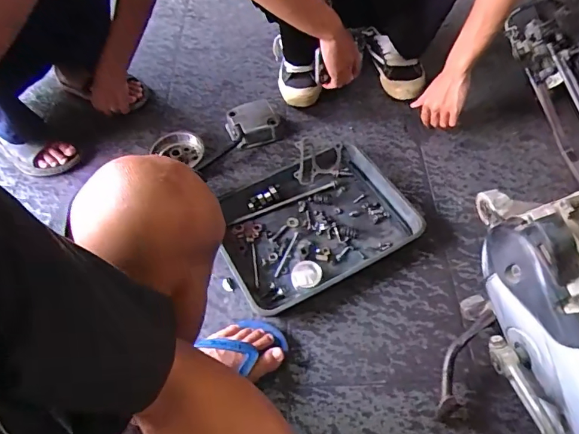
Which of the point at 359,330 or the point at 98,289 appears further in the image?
the point at 359,330

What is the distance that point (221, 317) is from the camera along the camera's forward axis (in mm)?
778

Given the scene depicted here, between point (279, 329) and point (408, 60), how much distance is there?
0.700 m

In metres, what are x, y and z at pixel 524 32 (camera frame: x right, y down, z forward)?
(0.493, -0.387, 0.931)

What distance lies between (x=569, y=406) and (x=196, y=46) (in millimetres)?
1173

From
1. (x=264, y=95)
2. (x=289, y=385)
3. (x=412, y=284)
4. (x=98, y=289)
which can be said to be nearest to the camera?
(x=98, y=289)

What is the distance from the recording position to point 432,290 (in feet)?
2.591

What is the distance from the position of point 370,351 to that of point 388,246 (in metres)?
0.194

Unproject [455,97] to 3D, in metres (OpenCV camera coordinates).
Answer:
(0.324, -0.234, 0.867)

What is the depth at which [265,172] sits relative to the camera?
0.948 m

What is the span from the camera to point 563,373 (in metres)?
0.397

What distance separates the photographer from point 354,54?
921 mm

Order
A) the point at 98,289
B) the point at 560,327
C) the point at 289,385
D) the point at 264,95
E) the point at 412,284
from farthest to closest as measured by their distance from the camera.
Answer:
1. the point at 264,95
2. the point at 412,284
3. the point at 289,385
4. the point at 560,327
5. the point at 98,289

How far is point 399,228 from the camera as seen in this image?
0.851 meters

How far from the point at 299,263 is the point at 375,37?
23.97 inches

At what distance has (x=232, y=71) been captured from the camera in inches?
45.55

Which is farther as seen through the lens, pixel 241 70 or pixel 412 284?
pixel 241 70

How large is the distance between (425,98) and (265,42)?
50.5 centimetres

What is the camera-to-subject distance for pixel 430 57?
1.026m

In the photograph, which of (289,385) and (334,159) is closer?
(289,385)

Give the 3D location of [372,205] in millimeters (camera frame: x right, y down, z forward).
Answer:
(166, -22, 892)

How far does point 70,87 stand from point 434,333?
103.7 centimetres

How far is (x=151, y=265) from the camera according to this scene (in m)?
0.365
